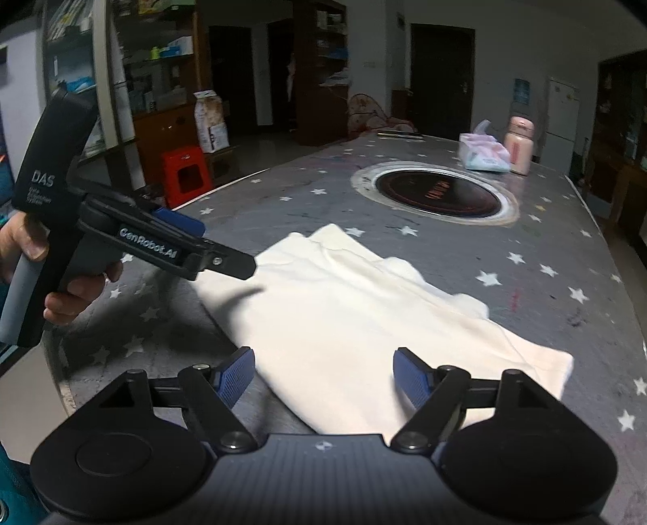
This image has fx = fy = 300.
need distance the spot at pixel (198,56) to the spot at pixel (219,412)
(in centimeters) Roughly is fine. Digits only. 269
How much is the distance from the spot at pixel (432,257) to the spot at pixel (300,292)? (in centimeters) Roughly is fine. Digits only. 16
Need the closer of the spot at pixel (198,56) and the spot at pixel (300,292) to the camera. spot at pixel (300,292)
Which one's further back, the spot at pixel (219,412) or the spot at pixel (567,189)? spot at pixel (567,189)
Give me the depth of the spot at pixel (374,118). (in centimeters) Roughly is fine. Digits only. 362
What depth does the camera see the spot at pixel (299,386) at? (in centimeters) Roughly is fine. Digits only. 17
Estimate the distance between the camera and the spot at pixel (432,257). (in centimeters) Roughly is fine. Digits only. 32
